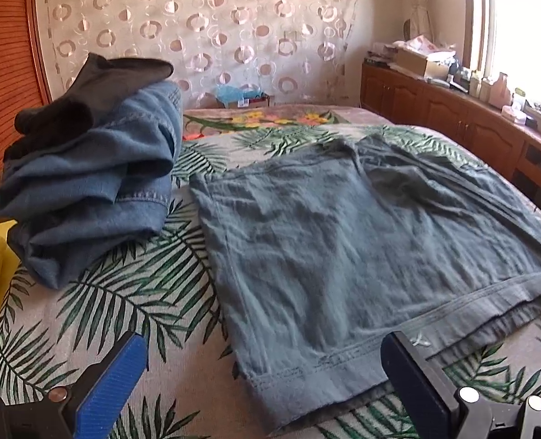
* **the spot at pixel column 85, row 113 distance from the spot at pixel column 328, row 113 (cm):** 139.0
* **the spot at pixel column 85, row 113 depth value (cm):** 16.2
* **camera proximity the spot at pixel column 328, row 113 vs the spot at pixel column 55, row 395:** spot at pixel column 55, row 395
